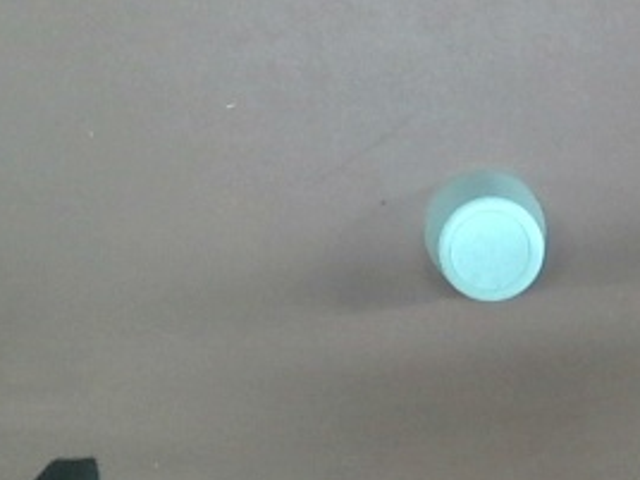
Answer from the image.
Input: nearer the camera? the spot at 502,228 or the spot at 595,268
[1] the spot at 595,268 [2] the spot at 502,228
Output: 2
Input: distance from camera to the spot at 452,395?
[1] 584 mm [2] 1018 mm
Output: 1
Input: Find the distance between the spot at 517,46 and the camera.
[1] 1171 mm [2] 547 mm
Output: 2
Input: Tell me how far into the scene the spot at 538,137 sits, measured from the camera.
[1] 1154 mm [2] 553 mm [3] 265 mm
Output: 2
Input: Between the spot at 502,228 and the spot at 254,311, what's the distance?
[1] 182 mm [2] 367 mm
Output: 1
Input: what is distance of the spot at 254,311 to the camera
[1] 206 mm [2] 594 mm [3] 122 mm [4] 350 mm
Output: 2
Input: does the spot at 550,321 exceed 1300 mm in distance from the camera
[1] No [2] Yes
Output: 1
